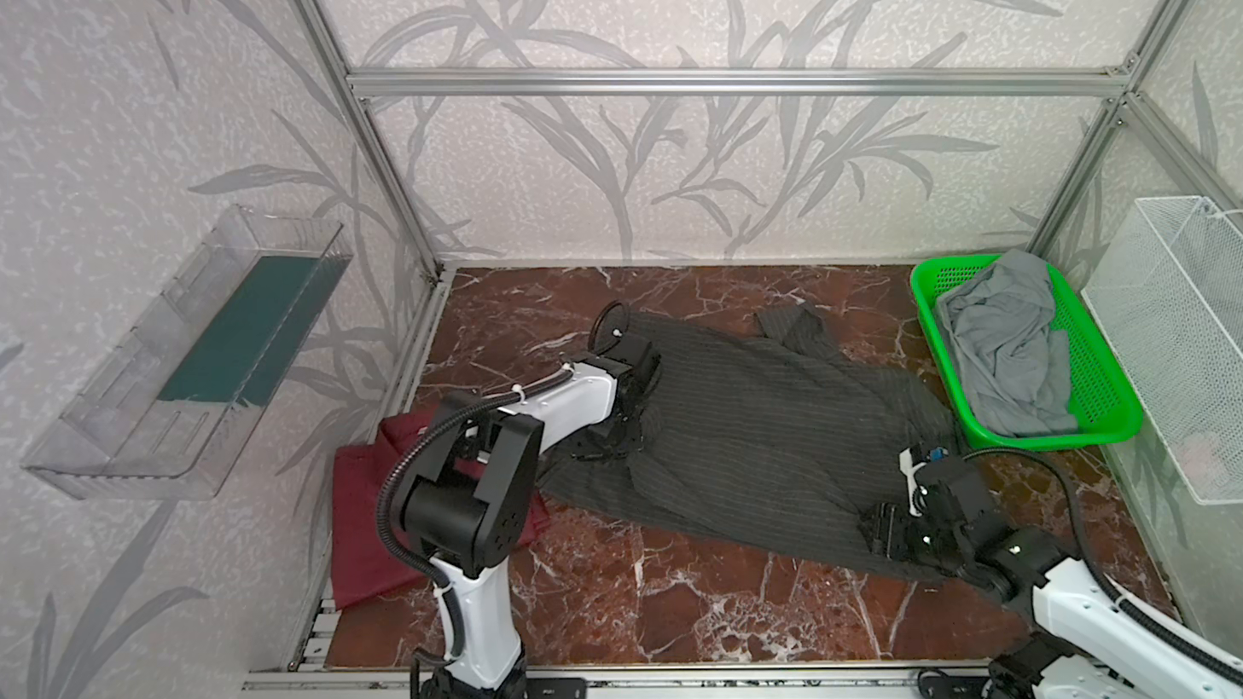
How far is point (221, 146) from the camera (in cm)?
75.0
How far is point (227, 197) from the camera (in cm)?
76.0
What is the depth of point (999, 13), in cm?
91.8
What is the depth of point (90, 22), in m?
0.588
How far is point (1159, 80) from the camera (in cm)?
94.5
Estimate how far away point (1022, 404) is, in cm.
99.2
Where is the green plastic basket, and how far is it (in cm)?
(1107, 406), 97.1 cm
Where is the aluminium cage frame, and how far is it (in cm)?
(361, 87), 96.4 cm
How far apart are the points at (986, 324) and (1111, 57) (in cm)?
45.3
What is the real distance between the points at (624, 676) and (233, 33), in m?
0.934
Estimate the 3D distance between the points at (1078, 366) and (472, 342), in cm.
104.2
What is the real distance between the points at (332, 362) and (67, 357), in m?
0.408
